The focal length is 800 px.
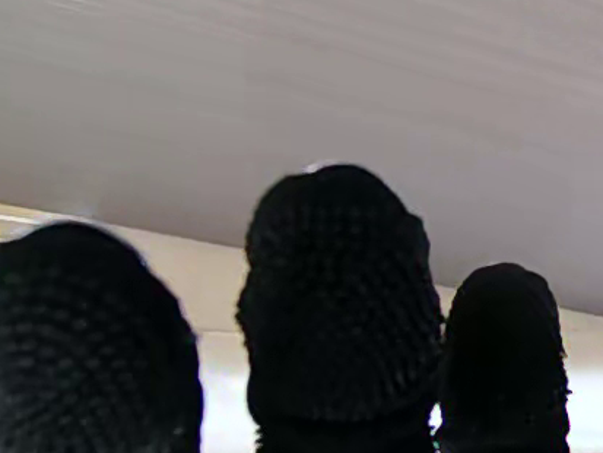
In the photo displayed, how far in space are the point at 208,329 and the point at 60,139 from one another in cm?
13.6

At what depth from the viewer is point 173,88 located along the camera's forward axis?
313 mm

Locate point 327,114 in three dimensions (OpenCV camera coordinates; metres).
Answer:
(0.012, -0.042, 0.310)

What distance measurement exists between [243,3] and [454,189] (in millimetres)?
134

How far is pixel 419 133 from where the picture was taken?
0.309 metres

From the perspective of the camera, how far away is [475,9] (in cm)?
23.9

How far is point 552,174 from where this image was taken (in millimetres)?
320

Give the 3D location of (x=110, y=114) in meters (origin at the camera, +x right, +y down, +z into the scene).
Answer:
(-0.073, -0.043, 0.341)

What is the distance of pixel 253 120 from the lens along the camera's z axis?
0.322 metres

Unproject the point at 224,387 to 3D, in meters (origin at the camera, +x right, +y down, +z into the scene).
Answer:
(-0.039, 0.087, 0.438)

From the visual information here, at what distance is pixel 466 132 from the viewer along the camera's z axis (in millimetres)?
303

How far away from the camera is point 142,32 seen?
282 millimetres

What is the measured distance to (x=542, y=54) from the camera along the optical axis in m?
0.252

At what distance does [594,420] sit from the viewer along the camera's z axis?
17.53 inches
